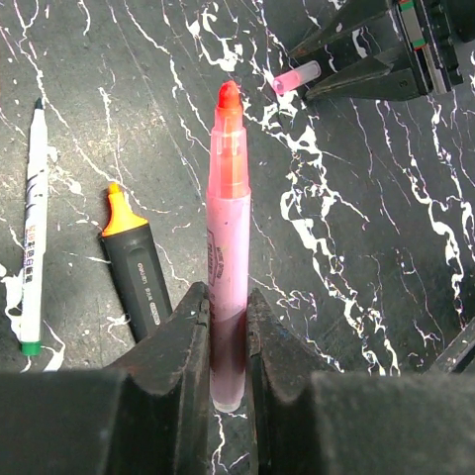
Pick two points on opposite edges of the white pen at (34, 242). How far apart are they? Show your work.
Actual size ≈ 13.4 cm
Endpoints: (29, 355), (41, 101)
Size in the image = √((41 − 29)² + (355 − 101)²) = 254 px
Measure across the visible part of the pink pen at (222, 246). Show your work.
Actual size ≈ 1.1 cm
Endpoints: (208, 246), (248, 246)
Size in the image = 248 − 208 = 40 px
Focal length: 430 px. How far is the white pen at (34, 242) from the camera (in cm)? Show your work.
Distance = focal length × actual size / size in the image = 430 × 13.4 / 254 = 22.7 cm
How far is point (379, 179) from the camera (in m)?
0.363
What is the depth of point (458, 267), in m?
0.419
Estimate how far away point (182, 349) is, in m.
0.089
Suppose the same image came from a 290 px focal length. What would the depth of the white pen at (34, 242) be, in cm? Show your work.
Distance = focal length × actual size / size in the image = 290 × 13.4 / 254 = 15.3 cm
